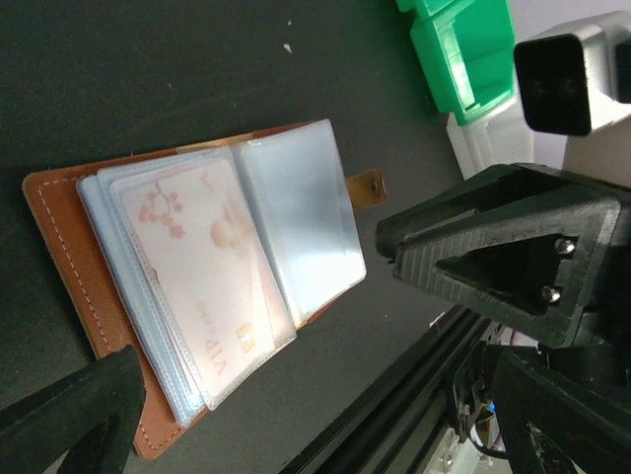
The distance between the lens and the point at (x=250, y=459) is 17.5 centimetres.
Comparing the point at (x=269, y=207) and the point at (x=585, y=431), the more distant object is the point at (x=269, y=207).
The distance between the lens and the point at (x=433, y=29) is 36.2 centimetres.
In the real scene, the point at (x=585, y=431) and the point at (x=250, y=459) are separated by 15.1 centimetres, point to point.
The photo places the point at (x=202, y=65) at a depth of 17.7 centimetres.
The camera sees the point at (x=216, y=254) at a depth of 15.8 centimetres.
